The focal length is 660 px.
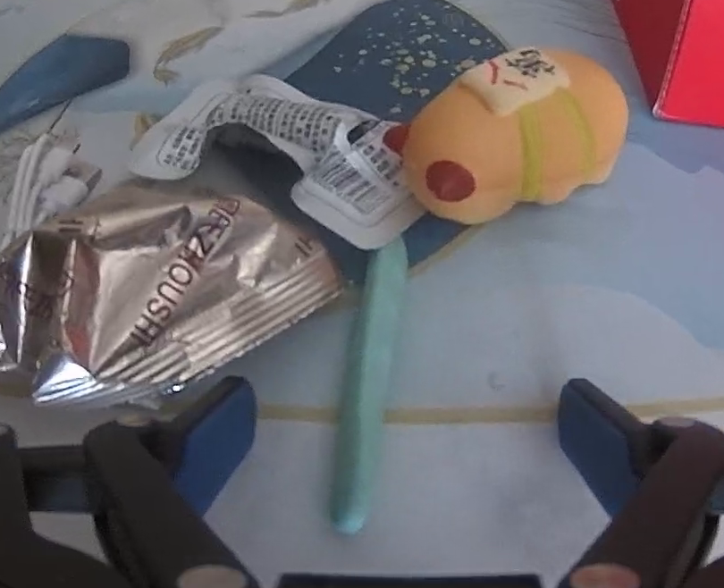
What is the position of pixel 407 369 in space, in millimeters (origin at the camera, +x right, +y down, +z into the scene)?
(12, 20, 175)

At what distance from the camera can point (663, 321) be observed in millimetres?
180

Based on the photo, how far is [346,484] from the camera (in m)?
0.152

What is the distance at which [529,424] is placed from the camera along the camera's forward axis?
0.534ft

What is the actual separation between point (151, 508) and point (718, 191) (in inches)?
8.48

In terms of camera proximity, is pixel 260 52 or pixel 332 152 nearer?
pixel 332 152

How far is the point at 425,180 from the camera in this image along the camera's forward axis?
185 mm

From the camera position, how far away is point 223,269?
0.162 meters

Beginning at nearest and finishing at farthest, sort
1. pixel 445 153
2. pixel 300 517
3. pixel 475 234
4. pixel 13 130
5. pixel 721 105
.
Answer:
pixel 300 517 → pixel 445 153 → pixel 475 234 → pixel 721 105 → pixel 13 130

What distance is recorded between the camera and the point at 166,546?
65 mm

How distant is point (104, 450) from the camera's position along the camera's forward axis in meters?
0.087

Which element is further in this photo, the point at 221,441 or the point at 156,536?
the point at 221,441

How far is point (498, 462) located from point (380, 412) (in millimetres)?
32

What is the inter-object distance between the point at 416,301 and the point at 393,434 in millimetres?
43

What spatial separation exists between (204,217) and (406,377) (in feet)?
0.216

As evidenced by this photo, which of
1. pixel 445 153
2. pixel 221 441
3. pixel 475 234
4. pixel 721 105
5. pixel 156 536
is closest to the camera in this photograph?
pixel 156 536

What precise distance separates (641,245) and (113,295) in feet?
0.512

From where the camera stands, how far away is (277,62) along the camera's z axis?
0.890ft

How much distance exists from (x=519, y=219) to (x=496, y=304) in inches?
1.40

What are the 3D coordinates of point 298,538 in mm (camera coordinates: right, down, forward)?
(-15, 57, 147)

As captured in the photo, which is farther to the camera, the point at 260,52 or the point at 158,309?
the point at 260,52

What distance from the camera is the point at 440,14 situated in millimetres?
295

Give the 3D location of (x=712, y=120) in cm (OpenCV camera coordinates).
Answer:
(13.9, -6.7, 23.2)
